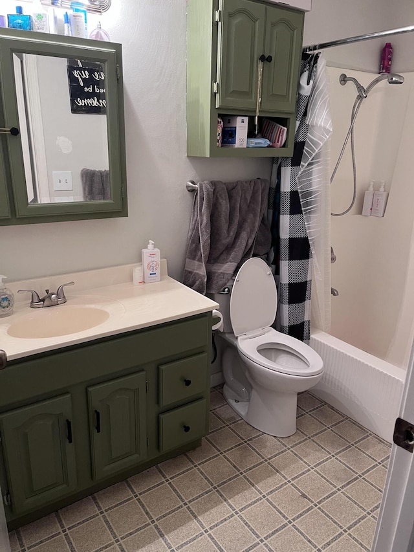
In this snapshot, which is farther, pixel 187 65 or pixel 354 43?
pixel 354 43

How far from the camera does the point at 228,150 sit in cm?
207

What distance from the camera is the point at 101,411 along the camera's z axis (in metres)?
1.76

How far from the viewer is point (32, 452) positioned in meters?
1.63

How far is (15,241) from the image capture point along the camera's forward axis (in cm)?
186

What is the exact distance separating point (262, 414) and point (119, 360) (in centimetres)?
95

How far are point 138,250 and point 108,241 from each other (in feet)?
0.54

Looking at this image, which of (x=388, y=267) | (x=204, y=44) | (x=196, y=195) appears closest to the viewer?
(x=204, y=44)

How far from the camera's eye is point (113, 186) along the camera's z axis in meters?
1.93

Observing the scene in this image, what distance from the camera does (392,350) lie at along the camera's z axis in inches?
117

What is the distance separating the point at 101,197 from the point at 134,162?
261mm

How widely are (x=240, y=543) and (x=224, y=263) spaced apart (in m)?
1.28

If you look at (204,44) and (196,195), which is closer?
(204,44)

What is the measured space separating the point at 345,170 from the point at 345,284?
76 centimetres

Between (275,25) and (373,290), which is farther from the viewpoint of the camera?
(373,290)

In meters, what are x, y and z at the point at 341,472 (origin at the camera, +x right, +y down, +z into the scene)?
(0.63, 0.92, 2.06)

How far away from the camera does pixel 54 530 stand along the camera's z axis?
68.2 inches

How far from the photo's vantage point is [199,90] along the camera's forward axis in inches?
79.0

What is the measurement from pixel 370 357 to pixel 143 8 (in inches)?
79.8

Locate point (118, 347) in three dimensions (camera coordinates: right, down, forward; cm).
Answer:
(-35, 28, 171)

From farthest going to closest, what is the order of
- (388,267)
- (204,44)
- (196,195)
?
(388,267) > (196,195) > (204,44)

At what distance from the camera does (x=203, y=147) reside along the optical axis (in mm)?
2051

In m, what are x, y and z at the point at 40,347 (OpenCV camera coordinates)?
(-0.58, 0.25, 1.52)
